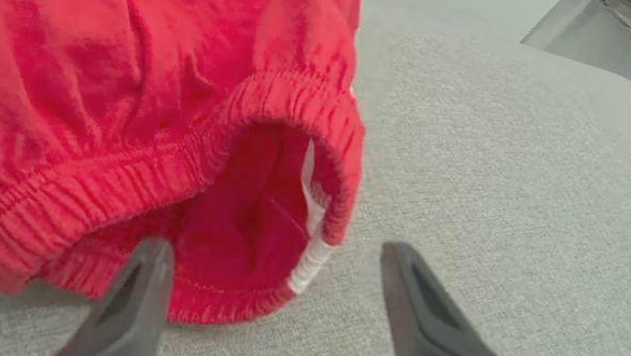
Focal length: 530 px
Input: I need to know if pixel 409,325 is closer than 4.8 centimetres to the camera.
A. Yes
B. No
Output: B
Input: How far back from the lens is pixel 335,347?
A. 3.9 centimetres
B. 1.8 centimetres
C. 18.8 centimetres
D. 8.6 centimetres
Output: C
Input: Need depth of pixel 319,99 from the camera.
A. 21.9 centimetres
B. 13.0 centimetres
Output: B
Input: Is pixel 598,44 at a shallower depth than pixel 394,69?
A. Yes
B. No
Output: B
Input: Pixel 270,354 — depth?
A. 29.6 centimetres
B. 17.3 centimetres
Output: B
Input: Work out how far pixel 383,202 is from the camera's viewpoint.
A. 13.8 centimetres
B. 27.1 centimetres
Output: B
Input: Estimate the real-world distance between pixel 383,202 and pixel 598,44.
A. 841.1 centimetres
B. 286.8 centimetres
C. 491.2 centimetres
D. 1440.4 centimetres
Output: B
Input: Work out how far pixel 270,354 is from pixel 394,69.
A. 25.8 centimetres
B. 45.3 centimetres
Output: A
